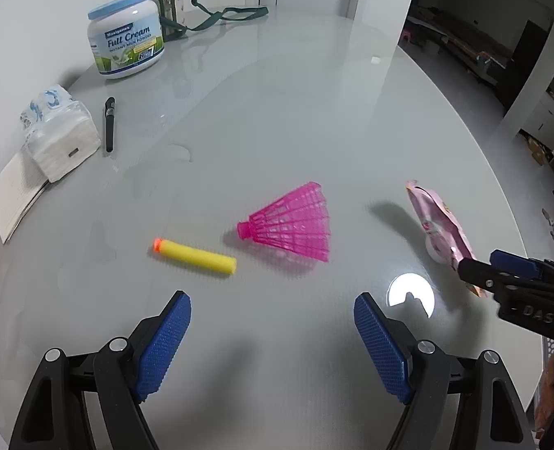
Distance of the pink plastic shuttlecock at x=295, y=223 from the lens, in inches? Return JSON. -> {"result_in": 7.1}
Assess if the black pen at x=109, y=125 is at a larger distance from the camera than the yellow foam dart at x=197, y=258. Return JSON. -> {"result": true}
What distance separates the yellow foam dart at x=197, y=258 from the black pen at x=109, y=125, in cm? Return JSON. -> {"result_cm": 24.1}
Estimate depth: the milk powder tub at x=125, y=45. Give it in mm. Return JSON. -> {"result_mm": 286}
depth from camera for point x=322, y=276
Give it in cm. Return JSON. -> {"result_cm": 19.7}
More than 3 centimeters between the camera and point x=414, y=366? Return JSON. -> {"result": true}
